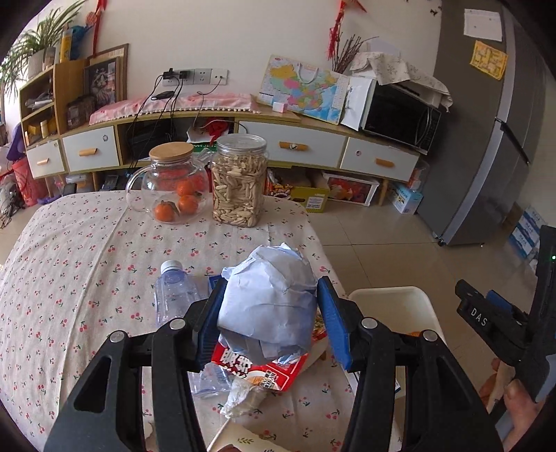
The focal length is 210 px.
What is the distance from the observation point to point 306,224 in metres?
0.437

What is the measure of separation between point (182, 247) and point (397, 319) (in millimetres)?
517

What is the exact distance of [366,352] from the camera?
0.199 feet

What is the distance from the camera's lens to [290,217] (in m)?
0.437

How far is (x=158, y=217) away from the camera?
0.362m

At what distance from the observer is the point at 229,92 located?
909mm

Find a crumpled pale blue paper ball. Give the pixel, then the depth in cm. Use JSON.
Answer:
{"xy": [269, 313], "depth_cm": 8.8}

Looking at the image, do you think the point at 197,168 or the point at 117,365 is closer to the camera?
the point at 117,365

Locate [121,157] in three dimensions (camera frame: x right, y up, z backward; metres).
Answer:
(-0.694, 0.331, -0.758)

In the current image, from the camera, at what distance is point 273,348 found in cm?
8.5

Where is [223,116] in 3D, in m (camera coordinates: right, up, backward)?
(-0.199, 0.454, -0.755)

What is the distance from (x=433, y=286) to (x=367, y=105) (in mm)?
854

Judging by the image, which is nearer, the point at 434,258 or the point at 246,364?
the point at 246,364

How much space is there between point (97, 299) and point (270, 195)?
2.601 feet

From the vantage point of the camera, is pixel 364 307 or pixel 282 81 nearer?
pixel 364 307

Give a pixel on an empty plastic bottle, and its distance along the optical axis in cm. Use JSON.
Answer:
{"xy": [174, 292], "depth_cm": 22.6}

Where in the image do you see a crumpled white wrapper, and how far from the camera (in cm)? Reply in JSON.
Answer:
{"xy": [243, 398], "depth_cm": 15.9}

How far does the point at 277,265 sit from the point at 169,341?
0.204 feet

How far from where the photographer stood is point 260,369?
0.166 meters

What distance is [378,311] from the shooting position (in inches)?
16.60
